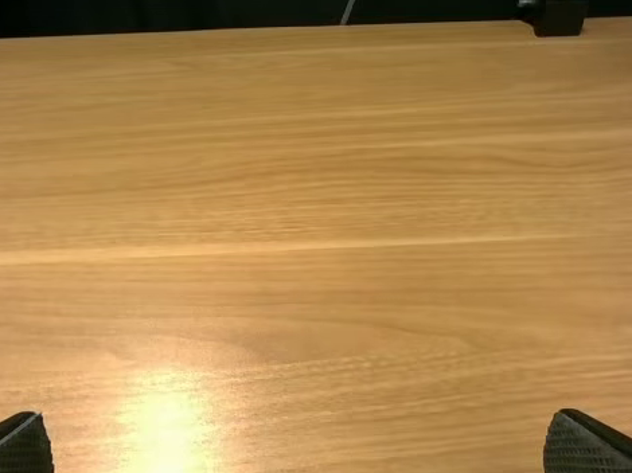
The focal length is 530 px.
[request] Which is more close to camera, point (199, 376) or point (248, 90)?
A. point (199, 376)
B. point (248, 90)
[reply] A.
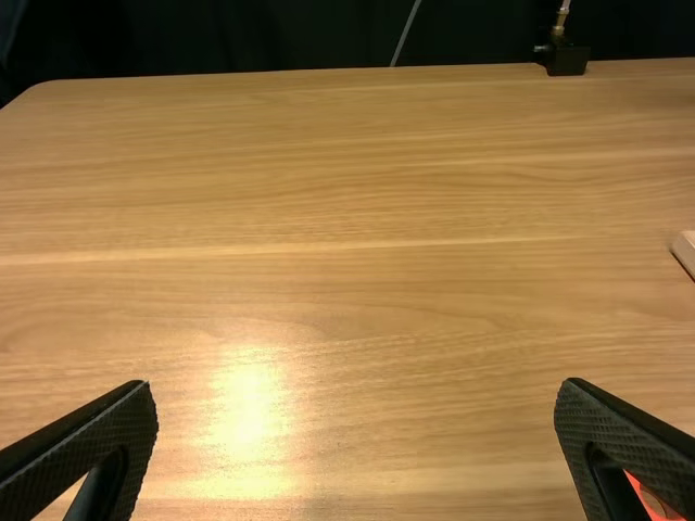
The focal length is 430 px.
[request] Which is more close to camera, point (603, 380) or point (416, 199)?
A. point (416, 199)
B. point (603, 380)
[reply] B.
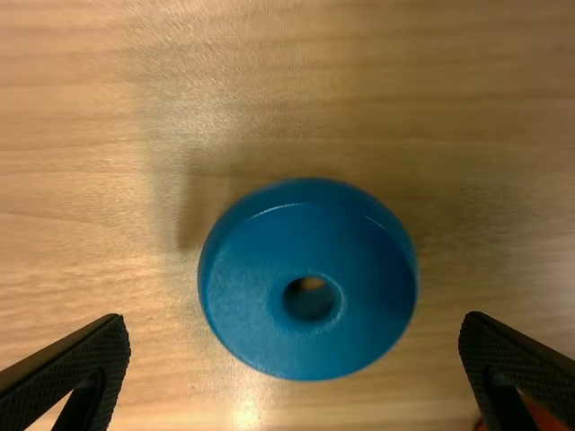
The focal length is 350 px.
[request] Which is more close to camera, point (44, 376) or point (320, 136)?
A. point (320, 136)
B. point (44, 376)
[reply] B.
